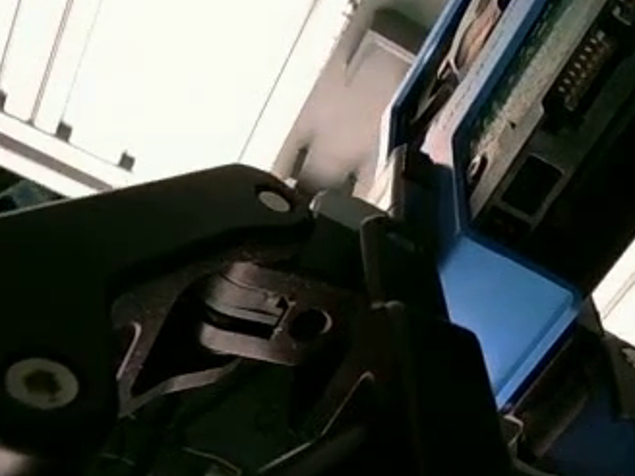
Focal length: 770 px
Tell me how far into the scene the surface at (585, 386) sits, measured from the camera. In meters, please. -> Approximately 0.119 meters
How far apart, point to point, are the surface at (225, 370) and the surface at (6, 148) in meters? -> Approximately 0.433 meters
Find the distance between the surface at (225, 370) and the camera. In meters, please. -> Approximately 0.109 meters
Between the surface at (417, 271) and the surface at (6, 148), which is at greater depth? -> The surface at (6, 148)
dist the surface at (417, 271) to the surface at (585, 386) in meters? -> Approximately 0.036 meters
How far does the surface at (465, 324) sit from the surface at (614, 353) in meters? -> Approximately 0.025 meters
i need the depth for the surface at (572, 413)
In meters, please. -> Approximately 0.119 meters
